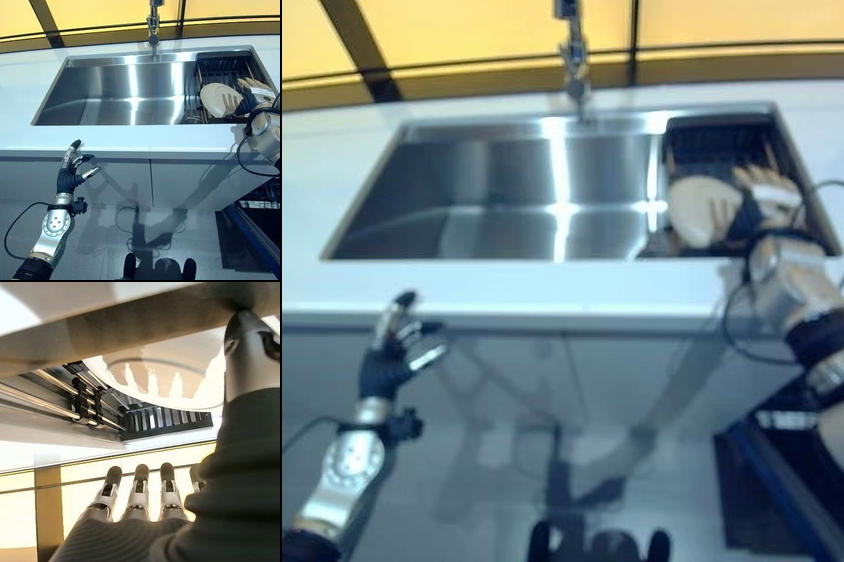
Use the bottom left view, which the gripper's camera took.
pixel x=263, y=328 distance to camera = 2.5 inches
farthest of pixel x=94, y=522 and pixel x=48, y=422 = Pixel x=48, y=422
pixel x=53, y=426 camera depth = 8.3 inches
viewer distance to pixel x=228, y=412 = 2.4 inches
further back: pixel x=142, y=482 or pixel x=140, y=533 = Pixel x=142, y=482
